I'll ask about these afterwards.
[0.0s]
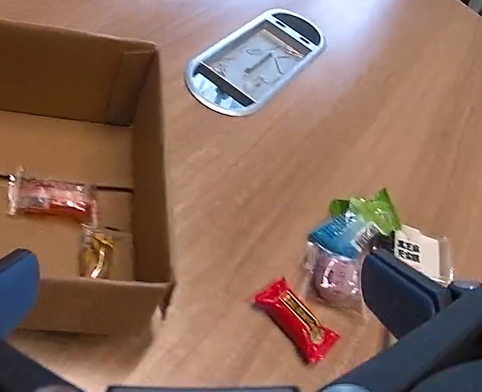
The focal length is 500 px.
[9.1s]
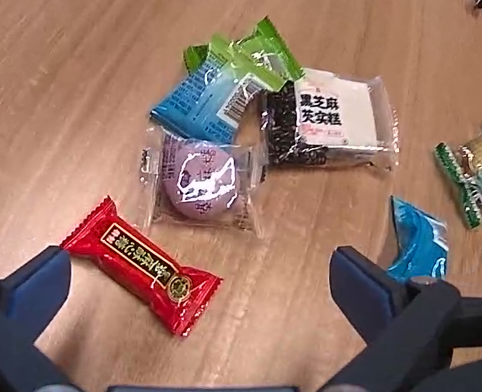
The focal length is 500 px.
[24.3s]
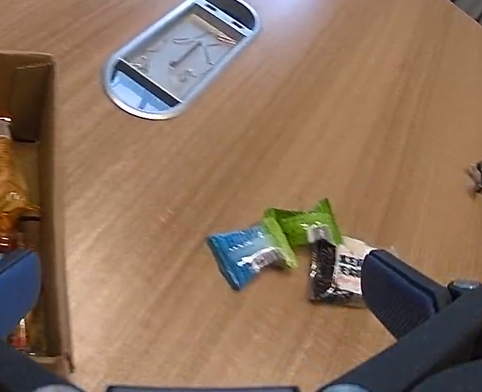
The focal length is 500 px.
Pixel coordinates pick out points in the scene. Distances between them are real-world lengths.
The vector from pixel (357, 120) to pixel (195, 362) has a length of 34.2 cm.
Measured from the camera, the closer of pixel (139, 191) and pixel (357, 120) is pixel (139, 191).
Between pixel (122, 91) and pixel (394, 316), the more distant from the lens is pixel (122, 91).
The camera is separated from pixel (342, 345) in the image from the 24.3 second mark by 40.2 cm.
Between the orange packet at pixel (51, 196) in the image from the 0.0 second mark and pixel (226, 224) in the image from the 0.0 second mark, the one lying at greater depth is pixel (226, 224) in the image from the 0.0 second mark.
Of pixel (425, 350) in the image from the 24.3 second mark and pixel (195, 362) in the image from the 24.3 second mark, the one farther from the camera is pixel (195, 362) in the image from the 24.3 second mark.
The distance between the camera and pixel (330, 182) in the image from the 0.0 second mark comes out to 49.3 cm.
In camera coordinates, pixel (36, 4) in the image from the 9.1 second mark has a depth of 27.4 cm.
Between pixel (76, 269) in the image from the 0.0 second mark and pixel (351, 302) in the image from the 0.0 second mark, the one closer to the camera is pixel (76, 269) in the image from the 0.0 second mark.
